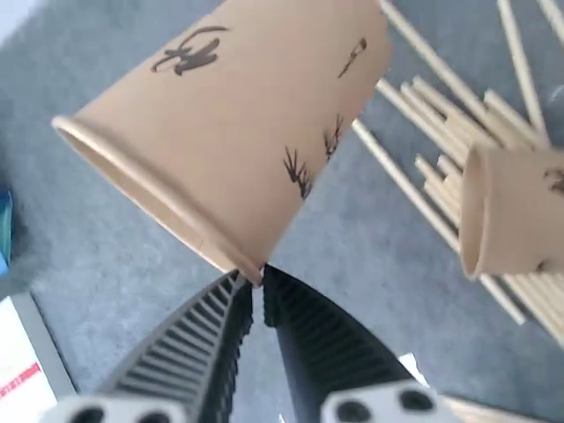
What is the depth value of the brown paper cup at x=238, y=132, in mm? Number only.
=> 108
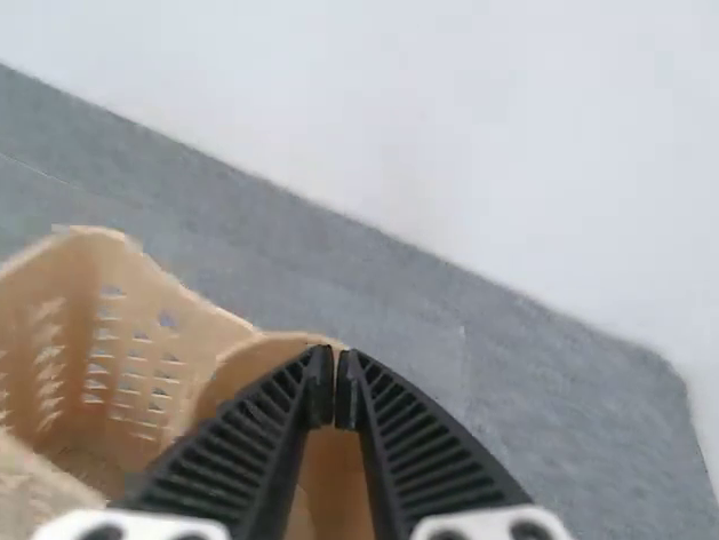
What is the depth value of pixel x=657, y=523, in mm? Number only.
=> 431
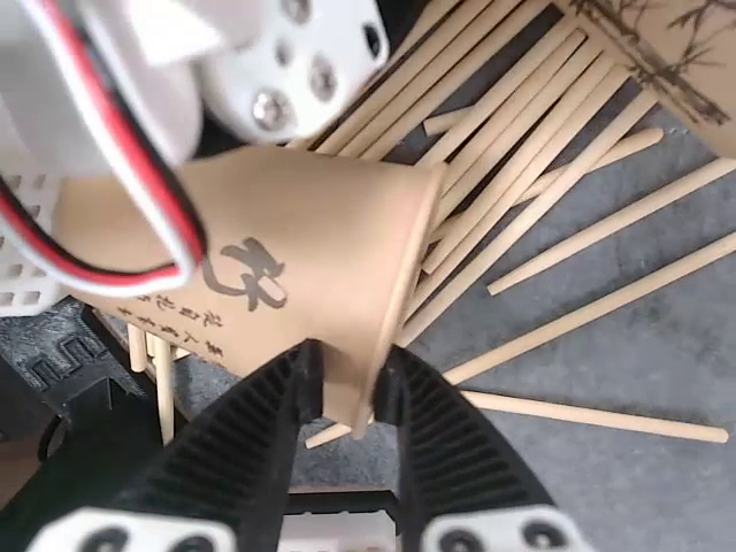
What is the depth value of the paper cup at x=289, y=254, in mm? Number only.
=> 146
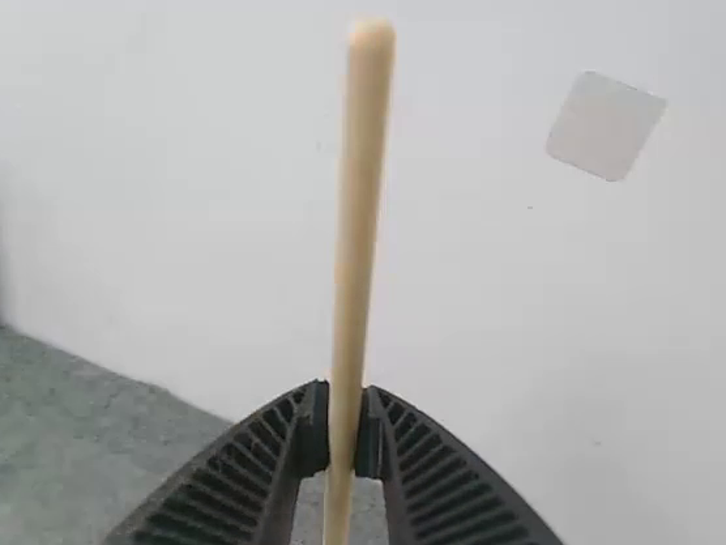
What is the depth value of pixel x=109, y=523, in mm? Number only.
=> 459
